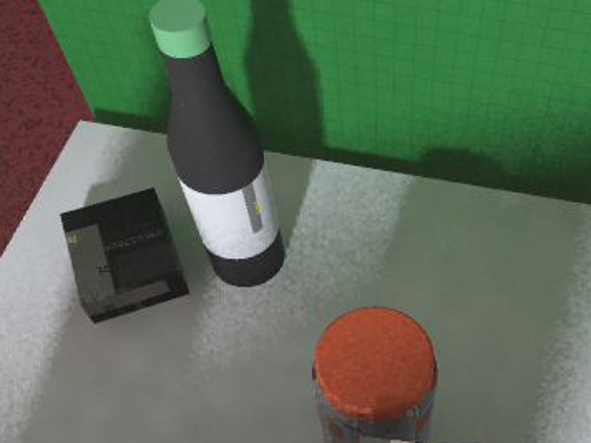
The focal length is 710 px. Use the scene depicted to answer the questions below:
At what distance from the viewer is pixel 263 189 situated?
1.697 feet

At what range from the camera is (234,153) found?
47.6 centimetres

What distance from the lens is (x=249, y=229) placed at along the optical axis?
531 millimetres

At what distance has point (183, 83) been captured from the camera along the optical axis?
0.443 meters

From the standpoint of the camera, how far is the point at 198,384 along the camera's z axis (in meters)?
0.539

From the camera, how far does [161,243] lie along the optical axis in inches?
23.03

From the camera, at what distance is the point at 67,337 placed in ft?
1.888

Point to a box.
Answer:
(123, 256)

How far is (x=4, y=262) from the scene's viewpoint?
2.052ft
